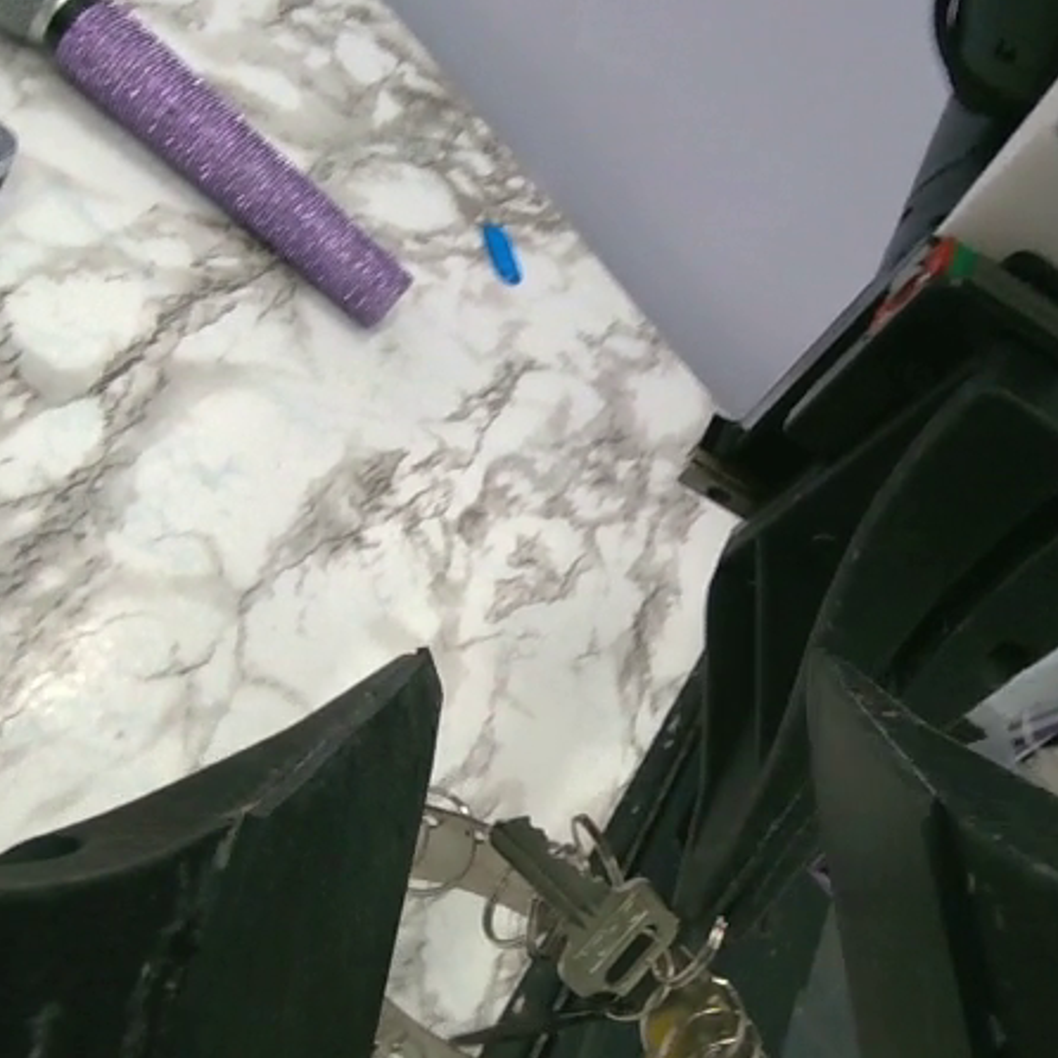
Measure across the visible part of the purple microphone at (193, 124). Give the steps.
Real size ≈ 3.9 cm
Edges: (167, 157), (218, 94)
Size in pixels = √((218 − 167)² + (157 − 94)²) = 81 px
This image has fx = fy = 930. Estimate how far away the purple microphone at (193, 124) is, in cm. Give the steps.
Depth = focal length × real size / size in pixels = 930 × 3.9 / 81 = 44.8 cm
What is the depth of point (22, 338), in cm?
37.2
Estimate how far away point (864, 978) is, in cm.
11.3
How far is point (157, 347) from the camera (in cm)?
41.4
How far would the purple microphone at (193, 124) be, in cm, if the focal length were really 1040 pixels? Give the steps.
Depth = focal length × real size / size in pixels = 1040 × 3.9 / 81 = 50.1 cm
